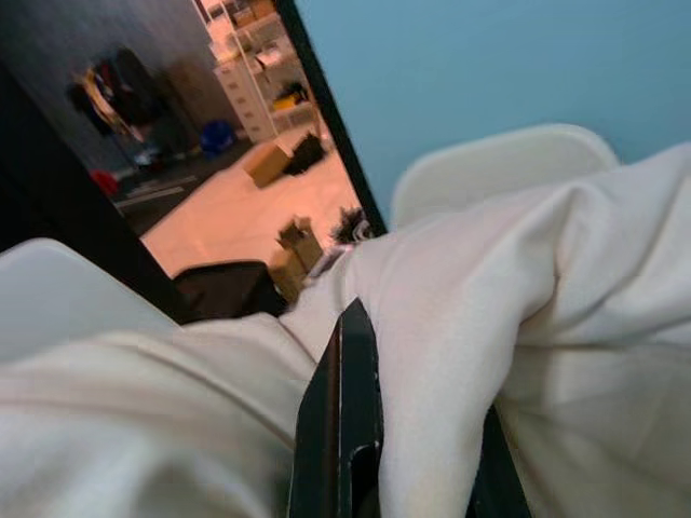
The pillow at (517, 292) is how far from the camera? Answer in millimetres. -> 70 millimetres
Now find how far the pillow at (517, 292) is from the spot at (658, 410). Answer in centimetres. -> 4.2 centimetres
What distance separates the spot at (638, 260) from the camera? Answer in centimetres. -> 7.8 centimetres
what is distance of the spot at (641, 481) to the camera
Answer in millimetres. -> 86 millimetres
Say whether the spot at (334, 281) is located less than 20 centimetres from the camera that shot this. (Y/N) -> Y
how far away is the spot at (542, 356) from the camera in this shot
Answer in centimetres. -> 8.7 centimetres
